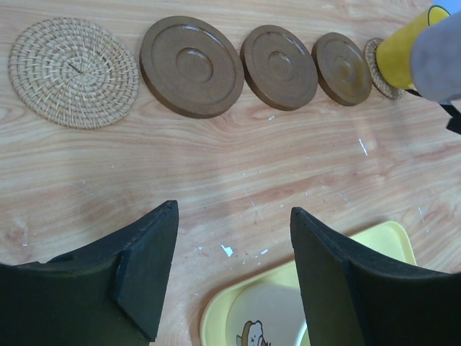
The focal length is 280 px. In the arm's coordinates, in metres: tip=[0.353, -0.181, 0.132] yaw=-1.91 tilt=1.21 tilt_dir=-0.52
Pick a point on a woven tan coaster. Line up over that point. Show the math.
Woven tan coaster: at (74, 73)
Going straight down, the gripper lands at: (175, 229)
Error right in the picture ~ -0.100 m
Error up in the picture ~ 0.122 m
Picture right, in the arm's axes = (cos(yaw), sin(yaw)) = (cos(-1.91), sin(-1.91)) = (-0.333, -0.943)
Picture up, in the arm's axes = (-sin(yaw), cos(yaw)) = (0.943, -0.333)
Move = error right * picture right + error up * picture up = -0.100 * (-0.333, -0.943) + 0.122 * (0.943, -0.333) = (0.148, 0.054) m
Goal = tip + move = (0.353, -0.181) + (0.148, 0.054) = (0.501, -0.127) m
Distance to move = sqrt(0.148**2 + 0.054**2) = 0.158 m
Lined up before the move (within 0.02 m)? 0.158 >= 0.02, so no
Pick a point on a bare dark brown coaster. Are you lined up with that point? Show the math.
Bare dark brown coaster: at (344, 77)
Going straight down, the gripper lands at: (175, 229)
Error right in the picture ~ 0.219 m
Error up in the picture ~ 0.226 m
Picture right, in the arm's axes = (cos(yaw), sin(yaw)) = (cos(-1.91), sin(-1.91)) = (-0.333, -0.943)
Picture up, in the arm's axes = (-sin(yaw), cos(yaw)) = (0.943, -0.333)
Move = error right * picture right + error up * picture up = 0.219 * (-0.333, -0.943) + 0.226 * (0.943, -0.333) = (0.140, -0.282) m
Goal = tip + move = (0.353, -0.181) + (0.140, -0.282) = (0.493, -0.463) m
Distance to move = sqrt(0.140**2 + (-0.282)**2) = 0.315 m
Lined up (within 0.02 m)? 0.315 >= 0.02, so no
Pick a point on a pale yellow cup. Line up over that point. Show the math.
Pale yellow cup: at (392, 52)
Going straight down, the gripper lands at: (175, 229)
Error right in the picture ~ 0.295 m
Error up in the picture ~ 0.278 m
Picture right, in the arm's axes = (cos(yaw), sin(yaw)) = (cos(-1.91), sin(-1.91)) = (-0.333, -0.943)
Picture up, in the arm's axes = (-sin(yaw), cos(yaw)) = (0.943, -0.333)
Move = error right * picture right + error up * picture up = 0.295 * (-0.333, -0.943) + 0.278 * (0.943, -0.333) = (0.164, -0.371) m
Goal = tip + move = (0.353, -0.181) + (0.164, -0.371) = (0.517, -0.552) m
Distance to move = sqrt(0.164**2 + (-0.371)**2) = 0.406 m
Lined up before the move (within 0.02 m)? 0.406 >= 0.02, so no
